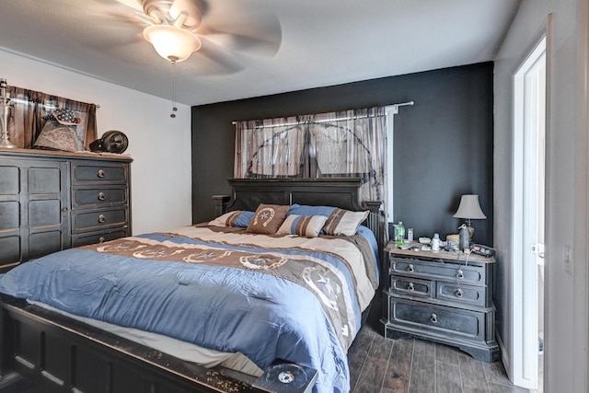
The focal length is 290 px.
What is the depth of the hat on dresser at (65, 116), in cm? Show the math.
Opposite edges: (46, 112), (82, 121)
Physical size: about 36.9 cm
Apparent size = sqrt((82 - 46)^2 + (121 - 112)^2) = 37 px
Distance from the camera = focal length * physical size / apparent size = 290 * 36.9 / 37 = 289.2 cm
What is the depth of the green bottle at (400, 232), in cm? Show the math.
Opposite edges: (399, 221), (399, 246)
Physical size: about 26.6 cm
Apparent size = 246 - 221 = 25 px
Distance from the camera = focal length * physical size / apparent size = 290 * 26.6 / 25 = 308.6 cm
